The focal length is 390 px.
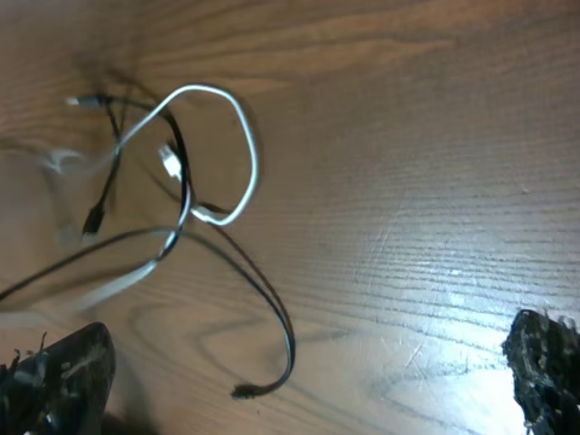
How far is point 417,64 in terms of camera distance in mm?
217

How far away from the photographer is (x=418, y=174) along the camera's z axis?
0.231 m

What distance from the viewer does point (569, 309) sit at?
20.2 centimetres

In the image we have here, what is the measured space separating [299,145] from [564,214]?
0.162 meters

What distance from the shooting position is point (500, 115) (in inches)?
7.86

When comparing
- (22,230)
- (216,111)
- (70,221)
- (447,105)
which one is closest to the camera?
(447,105)

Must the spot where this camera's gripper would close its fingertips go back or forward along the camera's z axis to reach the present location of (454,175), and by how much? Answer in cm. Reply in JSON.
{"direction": "forward", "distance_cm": 12.5}

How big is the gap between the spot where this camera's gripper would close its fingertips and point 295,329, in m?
0.228

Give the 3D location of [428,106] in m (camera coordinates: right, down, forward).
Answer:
(0.078, -0.063, 0.219)

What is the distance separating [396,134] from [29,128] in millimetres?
465

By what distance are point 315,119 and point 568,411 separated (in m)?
0.215

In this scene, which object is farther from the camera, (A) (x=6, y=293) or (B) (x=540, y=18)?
(A) (x=6, y=293)

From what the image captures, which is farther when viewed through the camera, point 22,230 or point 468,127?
point 22,230

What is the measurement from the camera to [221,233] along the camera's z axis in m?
0.337

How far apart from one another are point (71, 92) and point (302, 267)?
1.041ft

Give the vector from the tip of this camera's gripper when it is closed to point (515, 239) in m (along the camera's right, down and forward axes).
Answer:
(0.121, -0.022, 0.114)

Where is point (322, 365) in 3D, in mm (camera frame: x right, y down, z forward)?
(25, 117, 309)

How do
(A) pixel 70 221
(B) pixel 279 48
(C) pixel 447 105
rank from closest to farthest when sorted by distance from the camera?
(C) pixel 447 105 < (B) pixel 279 48 < (A) pixel 70 221

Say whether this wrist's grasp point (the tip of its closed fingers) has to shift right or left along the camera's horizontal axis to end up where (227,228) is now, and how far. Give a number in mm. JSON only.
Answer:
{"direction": "left", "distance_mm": 54}

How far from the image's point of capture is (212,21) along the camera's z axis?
0.291 metres

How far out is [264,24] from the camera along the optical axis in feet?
0.875

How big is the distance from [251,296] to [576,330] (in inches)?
8.93

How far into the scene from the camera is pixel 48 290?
22.26 inches

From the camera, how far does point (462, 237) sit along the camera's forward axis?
0.225 metres

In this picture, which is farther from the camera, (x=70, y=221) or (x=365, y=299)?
(x=70, y=221)

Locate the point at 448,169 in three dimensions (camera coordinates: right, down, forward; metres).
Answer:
(0.091, -0.027, 0.221)

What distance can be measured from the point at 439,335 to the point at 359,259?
2.74 inches
